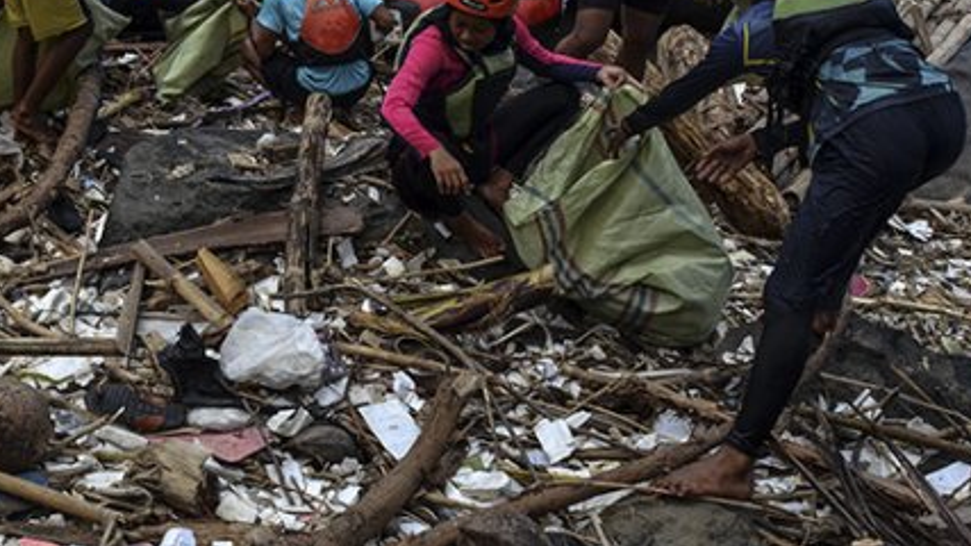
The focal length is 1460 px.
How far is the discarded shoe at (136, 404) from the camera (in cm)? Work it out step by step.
Edge pixels: (88, 388), (186, 426)
True size across the line of sight ≈ 35.9 cm
Apparent size = √((186 - 88)² + (426 - 388)²) = 105 px
Distance = focal length × true size / apparent size = 1460 × 35.9 / 105 = 499.2 cm
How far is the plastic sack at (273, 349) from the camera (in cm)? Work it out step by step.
Edge pixels: (219, 349), (327, 349)
True size across the line of sight ≈ 37.3 cm
Apparent size = 327 - 219 = 108 px
Distance = focal length × true size / apparent size = 1460 × 37.3 / 108 = 504.2 cm
